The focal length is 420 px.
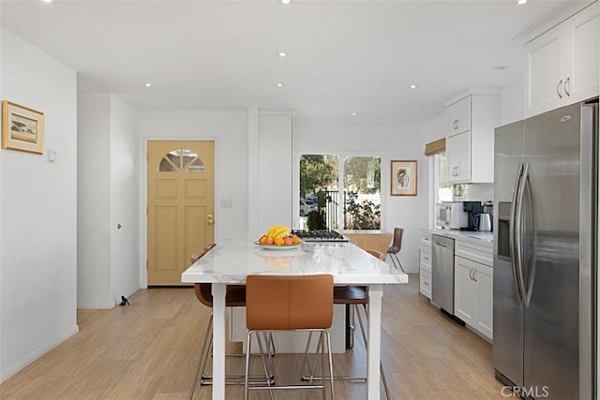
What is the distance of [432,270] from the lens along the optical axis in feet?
16.4

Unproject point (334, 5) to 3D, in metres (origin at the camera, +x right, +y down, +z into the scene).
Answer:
(0.21, -1.21, 2.62)

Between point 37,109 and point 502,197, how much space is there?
3596mm

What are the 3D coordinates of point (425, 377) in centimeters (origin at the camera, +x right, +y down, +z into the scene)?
(89, 126, 301)

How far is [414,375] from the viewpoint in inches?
120

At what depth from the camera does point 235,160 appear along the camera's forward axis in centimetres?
595

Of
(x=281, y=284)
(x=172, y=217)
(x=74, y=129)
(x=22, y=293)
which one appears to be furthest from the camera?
(x=172, y=217)

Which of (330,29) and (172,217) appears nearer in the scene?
(330,29)

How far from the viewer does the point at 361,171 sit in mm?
7152

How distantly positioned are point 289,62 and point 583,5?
2142mm

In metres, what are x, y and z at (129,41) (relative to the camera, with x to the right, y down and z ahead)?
(-1.30, -1.21, 3.24)

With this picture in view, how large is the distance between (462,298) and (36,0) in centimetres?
421

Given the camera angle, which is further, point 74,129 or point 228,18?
point 74,129

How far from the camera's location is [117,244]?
201 inches

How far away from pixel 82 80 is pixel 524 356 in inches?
179

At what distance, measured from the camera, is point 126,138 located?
5434 millimetres

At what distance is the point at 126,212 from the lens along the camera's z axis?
542 cm

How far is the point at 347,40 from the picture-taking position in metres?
3.20

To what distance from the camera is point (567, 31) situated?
2674 mm

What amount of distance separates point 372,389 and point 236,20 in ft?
7.96

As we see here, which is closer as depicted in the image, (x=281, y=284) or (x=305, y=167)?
(x=281, y=284)

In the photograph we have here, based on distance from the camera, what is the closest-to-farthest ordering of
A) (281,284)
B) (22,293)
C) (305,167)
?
(281,284) → (22,293) → (305,167)

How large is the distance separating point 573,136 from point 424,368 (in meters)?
1.93
